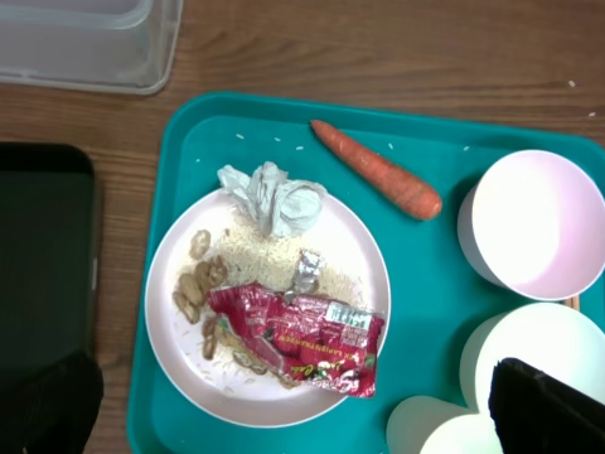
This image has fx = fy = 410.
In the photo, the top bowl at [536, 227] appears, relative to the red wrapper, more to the right.
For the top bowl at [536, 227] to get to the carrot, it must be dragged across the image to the left.
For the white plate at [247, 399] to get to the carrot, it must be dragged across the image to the right.
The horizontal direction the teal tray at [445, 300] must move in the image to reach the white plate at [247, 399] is left.
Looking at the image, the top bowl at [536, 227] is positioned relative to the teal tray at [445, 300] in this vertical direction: up.
